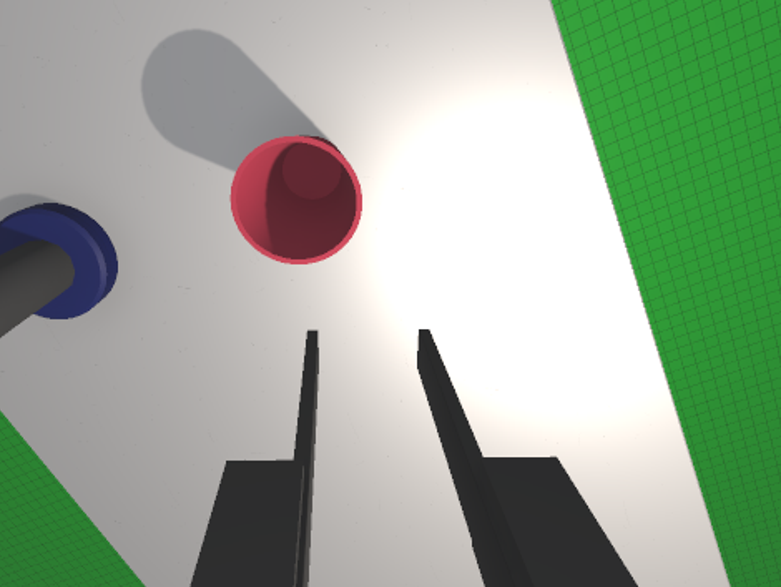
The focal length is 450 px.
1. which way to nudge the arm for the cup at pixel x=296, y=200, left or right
Left.
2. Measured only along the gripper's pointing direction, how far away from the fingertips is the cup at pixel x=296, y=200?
19.6 centimeters.
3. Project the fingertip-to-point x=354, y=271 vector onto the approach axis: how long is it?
21.0 centimeters.
